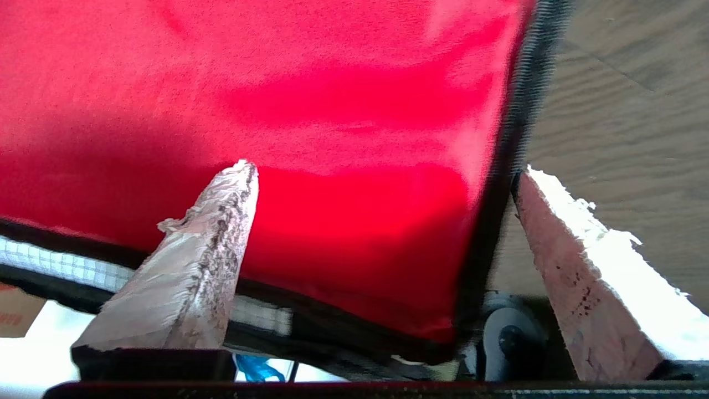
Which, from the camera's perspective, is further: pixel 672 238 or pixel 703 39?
pixel 672 238

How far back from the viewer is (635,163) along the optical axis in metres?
0.228

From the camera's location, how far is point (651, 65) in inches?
6.70

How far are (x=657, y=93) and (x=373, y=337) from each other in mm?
191

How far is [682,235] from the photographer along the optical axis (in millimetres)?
284

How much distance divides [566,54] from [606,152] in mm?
85

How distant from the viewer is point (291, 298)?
0.487 feet

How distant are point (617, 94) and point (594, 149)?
1.85 inches

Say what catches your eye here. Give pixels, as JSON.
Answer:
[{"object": "red lid", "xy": [276, 82]}]

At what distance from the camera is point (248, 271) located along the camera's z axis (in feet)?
0.501

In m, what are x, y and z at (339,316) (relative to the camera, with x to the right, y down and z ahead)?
(-0.006, 0.046, 0.145)

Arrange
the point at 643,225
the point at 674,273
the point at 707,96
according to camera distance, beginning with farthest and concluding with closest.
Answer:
1. the point at 674,273
2. the point at 643,225
3. the point at 707,96

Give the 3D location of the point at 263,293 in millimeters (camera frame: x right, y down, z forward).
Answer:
(-39, 38, 150)

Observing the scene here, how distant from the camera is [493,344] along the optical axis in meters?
0.472

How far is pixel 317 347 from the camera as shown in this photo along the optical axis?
5.76 inches

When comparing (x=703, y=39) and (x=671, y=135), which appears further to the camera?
(x=671, y=135)

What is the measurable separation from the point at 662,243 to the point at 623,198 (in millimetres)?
85

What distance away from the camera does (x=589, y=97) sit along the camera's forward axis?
194 millimetres
